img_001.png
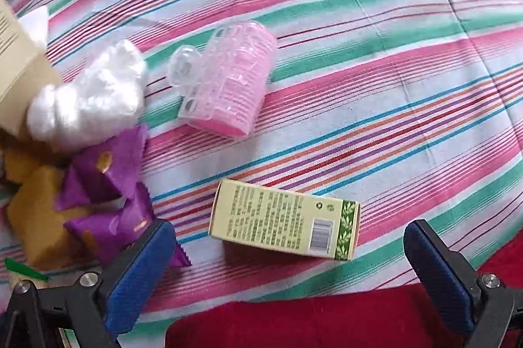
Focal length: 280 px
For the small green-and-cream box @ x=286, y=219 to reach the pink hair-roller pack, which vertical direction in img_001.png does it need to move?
up
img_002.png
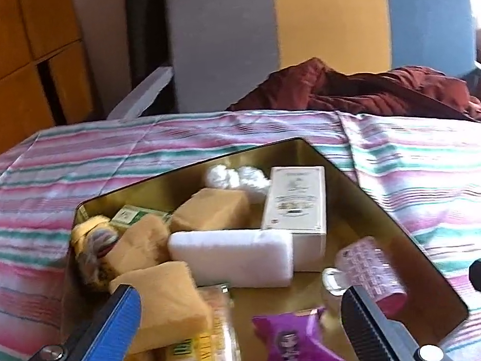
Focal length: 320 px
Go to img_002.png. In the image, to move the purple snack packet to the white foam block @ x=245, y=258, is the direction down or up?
up
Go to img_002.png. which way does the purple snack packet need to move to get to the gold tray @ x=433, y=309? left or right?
right
